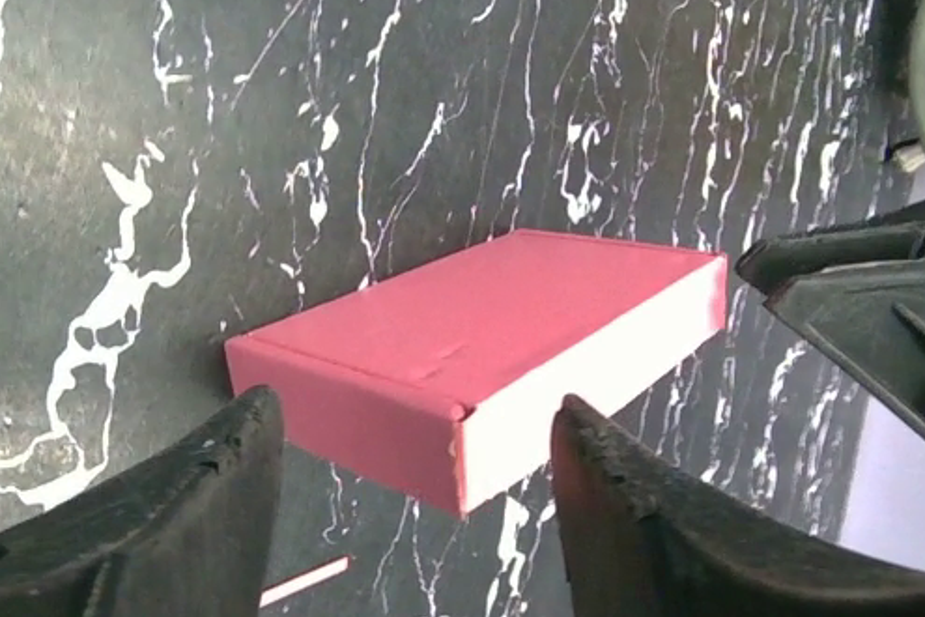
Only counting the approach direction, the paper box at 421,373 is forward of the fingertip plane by 0.02 metres.
